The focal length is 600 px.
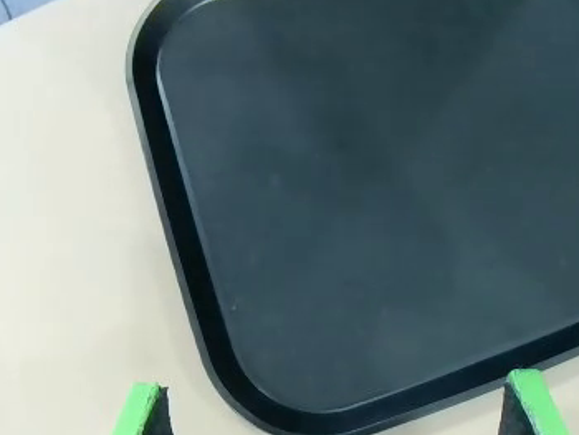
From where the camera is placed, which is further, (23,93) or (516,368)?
(23,93)

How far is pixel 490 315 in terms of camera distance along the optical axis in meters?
0.281

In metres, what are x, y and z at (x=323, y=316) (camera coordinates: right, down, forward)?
(0.016, 0.048, 0.290)

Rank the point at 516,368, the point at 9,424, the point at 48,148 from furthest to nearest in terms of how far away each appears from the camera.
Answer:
the point at 48,148
the point at 9,424
the point at 516,368

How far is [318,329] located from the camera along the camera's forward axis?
0.289 m

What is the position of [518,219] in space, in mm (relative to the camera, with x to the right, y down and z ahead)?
(116, 1, 290)

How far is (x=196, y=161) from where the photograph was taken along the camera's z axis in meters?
0.314

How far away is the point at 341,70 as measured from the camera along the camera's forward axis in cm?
31.8

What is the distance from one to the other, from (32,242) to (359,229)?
0.596 ft

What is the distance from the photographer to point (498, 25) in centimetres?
31.5

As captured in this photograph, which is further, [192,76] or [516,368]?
[192,76]

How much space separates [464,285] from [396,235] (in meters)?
0.042

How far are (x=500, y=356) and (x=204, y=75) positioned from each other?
21.7 cm

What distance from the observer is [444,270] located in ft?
0.946

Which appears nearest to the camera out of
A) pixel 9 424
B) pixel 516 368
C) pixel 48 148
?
pixel 516 368

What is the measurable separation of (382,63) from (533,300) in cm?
14.9

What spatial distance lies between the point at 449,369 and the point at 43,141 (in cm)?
25.7

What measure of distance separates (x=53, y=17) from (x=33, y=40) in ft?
0.064

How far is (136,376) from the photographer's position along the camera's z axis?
29.6 centimetres

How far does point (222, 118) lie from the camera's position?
0.318 meters

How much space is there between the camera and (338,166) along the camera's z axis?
0.306 meters

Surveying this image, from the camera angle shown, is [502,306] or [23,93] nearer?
[502,306]

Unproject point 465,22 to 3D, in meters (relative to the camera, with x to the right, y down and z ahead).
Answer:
(0.098, -0.111, 0.317)
